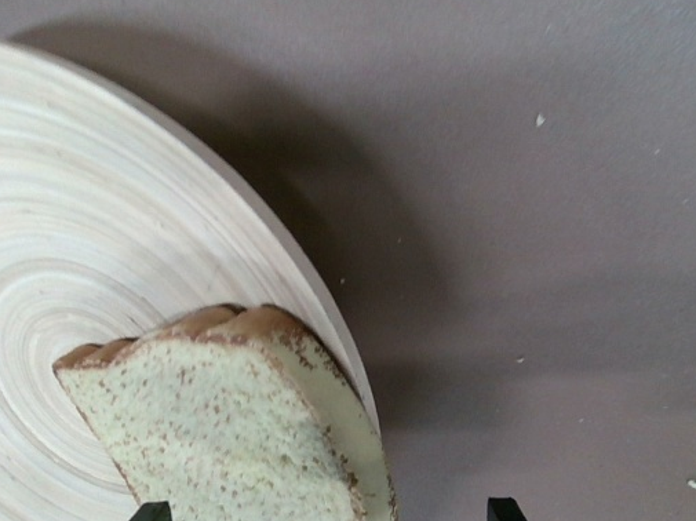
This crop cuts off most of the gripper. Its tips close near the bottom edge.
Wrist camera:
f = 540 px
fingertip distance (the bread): 46 mm.
